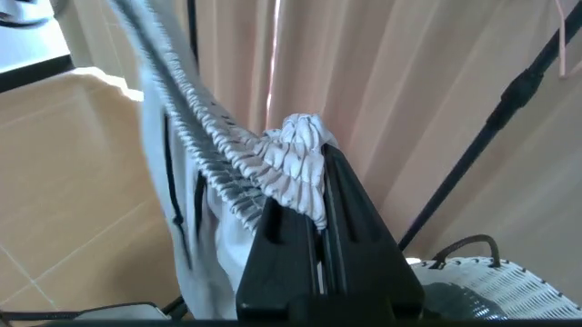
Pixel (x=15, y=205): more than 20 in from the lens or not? Yes
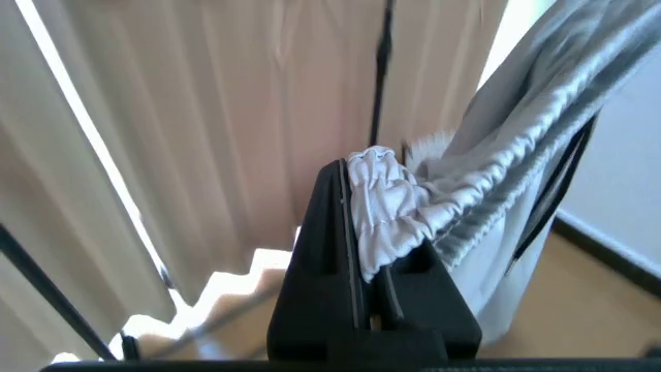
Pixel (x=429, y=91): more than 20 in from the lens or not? Yes
